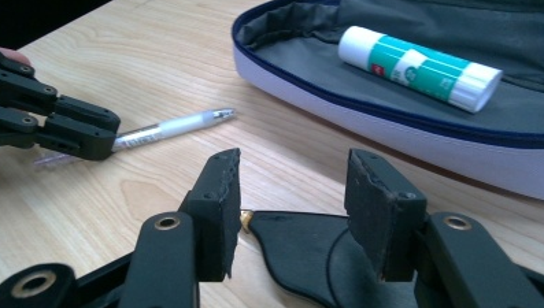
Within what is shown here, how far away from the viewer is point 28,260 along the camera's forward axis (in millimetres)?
165

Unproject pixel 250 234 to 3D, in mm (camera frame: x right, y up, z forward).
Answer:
(-11, -42, 153)

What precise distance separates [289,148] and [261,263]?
0.074m

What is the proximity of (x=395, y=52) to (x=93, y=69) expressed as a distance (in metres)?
0.287

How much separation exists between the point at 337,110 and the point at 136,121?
163 mm

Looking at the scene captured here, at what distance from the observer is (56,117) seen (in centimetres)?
18.5

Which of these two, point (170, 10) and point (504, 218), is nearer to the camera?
point (504, 218)

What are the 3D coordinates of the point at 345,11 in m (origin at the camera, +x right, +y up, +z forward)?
(0.060, 0.115, 0.240)

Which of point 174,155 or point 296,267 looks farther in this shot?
point 174,155

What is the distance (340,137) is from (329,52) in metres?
0.083

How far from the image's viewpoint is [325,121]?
0.652ft

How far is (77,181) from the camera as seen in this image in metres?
0.200

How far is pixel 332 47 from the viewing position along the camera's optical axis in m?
0.239

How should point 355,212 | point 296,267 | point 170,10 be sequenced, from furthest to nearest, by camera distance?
1. point 170,10
2. point 296,267
3. point 355,212

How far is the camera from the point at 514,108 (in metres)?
0.167

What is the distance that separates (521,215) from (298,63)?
16.0 cm

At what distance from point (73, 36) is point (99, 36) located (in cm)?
4.4

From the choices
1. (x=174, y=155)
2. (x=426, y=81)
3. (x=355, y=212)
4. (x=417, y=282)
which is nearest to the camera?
(x=417, y=282)

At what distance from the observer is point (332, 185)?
0.542 feet

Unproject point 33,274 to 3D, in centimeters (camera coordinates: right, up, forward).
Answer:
(-4.3, -2.2, 5.3)

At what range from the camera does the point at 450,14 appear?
19.3cm

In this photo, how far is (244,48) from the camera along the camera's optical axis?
0.590 feet

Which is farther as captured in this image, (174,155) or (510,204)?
(174,155)
